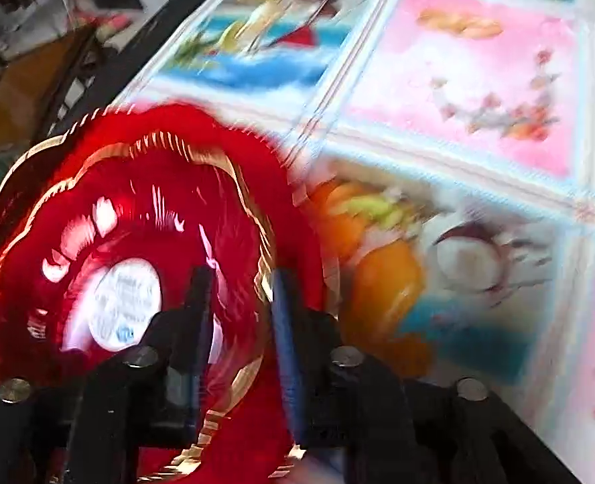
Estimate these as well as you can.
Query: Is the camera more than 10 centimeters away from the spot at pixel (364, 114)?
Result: Yes.
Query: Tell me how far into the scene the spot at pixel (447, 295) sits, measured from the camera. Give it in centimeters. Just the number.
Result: 15.5
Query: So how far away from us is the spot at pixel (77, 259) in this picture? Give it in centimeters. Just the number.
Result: 18.9
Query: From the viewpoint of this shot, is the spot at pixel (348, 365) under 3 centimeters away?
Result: No.
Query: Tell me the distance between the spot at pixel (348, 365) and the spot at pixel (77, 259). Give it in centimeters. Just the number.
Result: 16.3
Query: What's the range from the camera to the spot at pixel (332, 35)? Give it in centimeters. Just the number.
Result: 23.5
